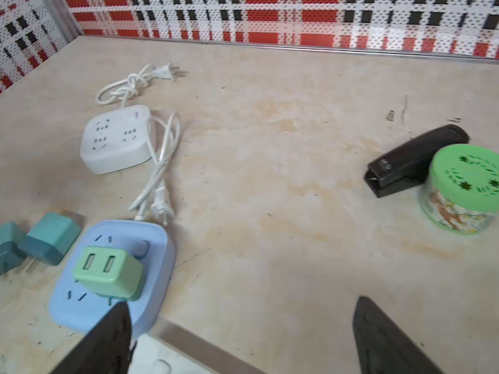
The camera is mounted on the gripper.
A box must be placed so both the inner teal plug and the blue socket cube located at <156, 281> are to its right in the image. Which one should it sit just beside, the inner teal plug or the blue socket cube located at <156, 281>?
the inner teal plug
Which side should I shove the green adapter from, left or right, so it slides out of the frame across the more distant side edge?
left
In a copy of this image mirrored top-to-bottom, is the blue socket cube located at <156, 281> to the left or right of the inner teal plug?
right
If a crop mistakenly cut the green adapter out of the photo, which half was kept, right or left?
right
